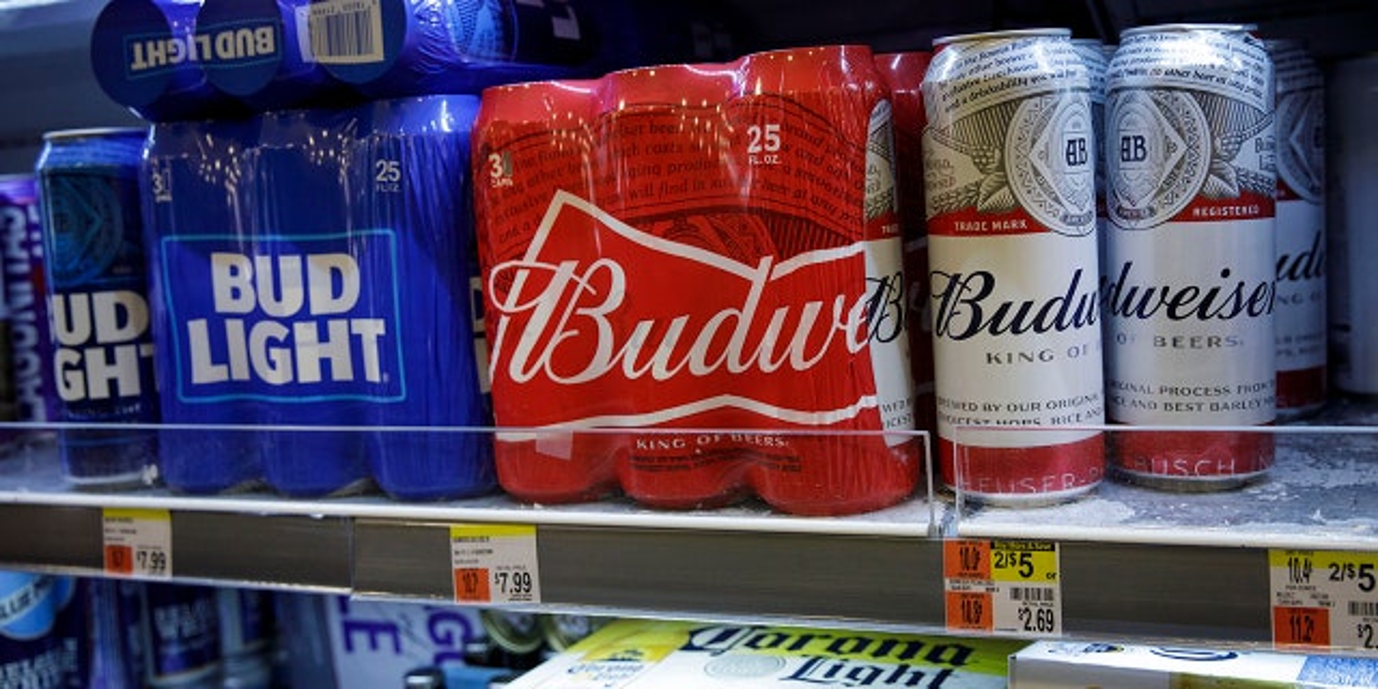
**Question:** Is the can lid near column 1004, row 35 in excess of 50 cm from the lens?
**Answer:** yes

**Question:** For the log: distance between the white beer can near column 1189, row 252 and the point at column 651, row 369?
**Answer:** Best guess: 23.6 cm.

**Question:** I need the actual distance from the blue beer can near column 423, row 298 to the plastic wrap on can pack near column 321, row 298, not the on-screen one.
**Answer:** Somewhere around 6.0 cm.

